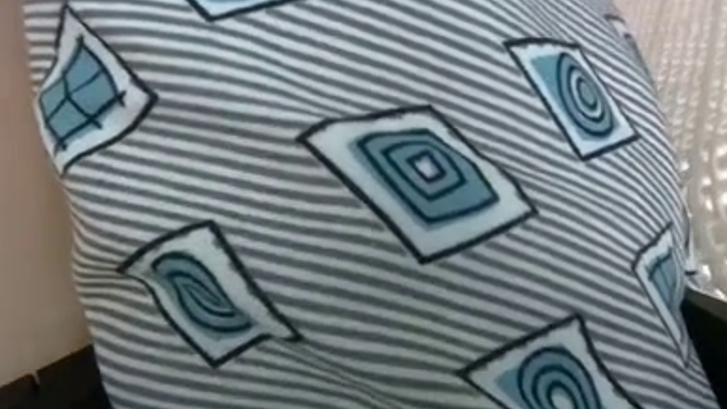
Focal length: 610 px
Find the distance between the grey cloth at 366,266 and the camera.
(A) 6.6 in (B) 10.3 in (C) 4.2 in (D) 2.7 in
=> D
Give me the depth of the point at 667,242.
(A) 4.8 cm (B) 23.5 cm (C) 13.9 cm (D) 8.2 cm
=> D
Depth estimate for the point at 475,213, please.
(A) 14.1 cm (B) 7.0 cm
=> B
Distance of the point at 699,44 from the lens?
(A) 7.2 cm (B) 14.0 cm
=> B
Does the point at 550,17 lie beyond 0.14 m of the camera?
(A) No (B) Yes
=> A
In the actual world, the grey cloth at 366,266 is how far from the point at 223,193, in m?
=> 0.018 m
